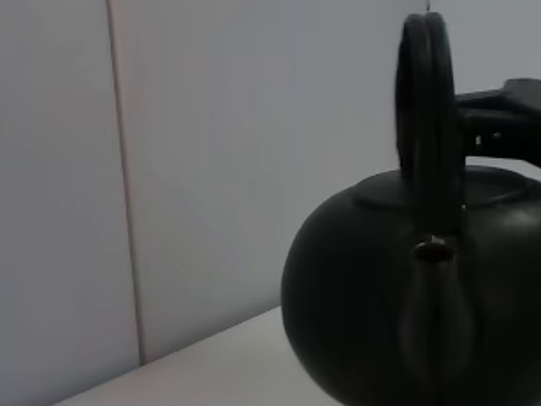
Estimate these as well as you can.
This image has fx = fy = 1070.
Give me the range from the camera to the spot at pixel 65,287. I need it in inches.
That's 24.8in.
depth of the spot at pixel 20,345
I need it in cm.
Depth: 60.6cm.
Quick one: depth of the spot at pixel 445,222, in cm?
34.0cm, roughly.
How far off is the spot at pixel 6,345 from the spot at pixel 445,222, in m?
Looks like 0.334m.
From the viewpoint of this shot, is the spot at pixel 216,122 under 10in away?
no
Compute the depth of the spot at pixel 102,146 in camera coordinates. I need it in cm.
Looks like 64.5cm.
